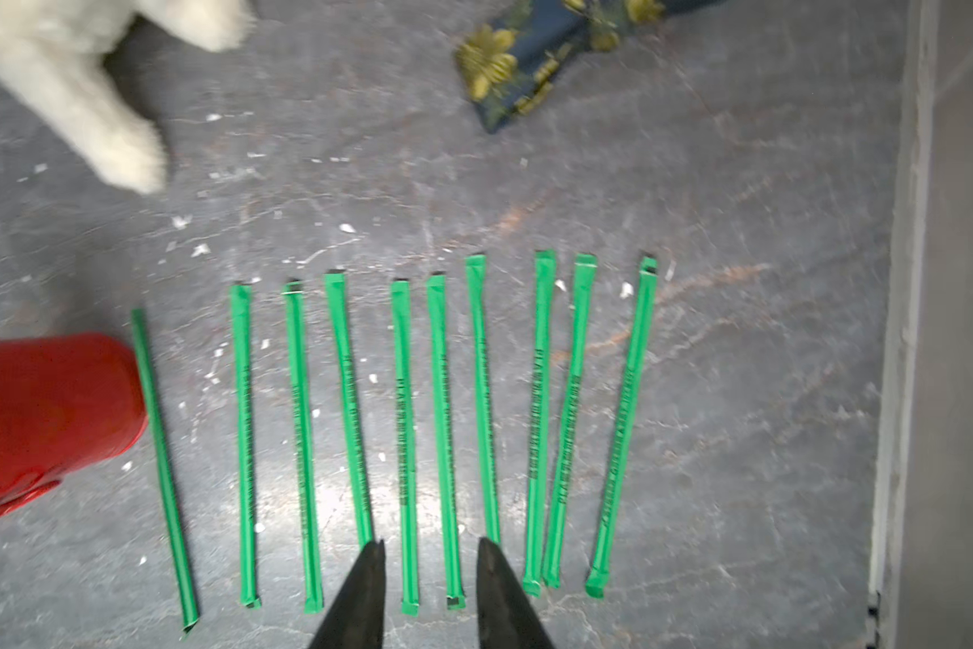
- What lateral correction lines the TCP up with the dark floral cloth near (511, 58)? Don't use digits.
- Right by forty-six millimetres
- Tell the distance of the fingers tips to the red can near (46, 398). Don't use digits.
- Two hundred seventy millimetres
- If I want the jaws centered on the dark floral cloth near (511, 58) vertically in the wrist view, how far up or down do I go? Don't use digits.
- Up by one hundred thirty-one millimetres
